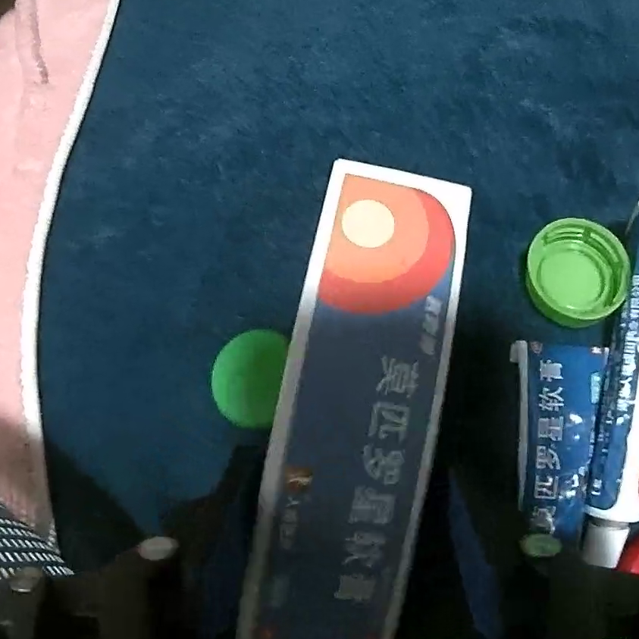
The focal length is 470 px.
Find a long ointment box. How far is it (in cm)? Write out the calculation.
Location: (358, 412)
Edges: (277, 407), (435, 440)
Size in pixels = √((435 - 277)² + (440 - 407)²) = 161 px
True size ≈ 3.6 cm
Depth = focal length · true size / size in pixels = 470 · 3.6 / 161 = 10.5 cm
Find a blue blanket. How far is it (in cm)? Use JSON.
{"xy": [358, 64], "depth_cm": 15.4}
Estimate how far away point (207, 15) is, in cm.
17.8
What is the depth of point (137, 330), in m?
0.146
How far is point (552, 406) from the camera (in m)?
0.109
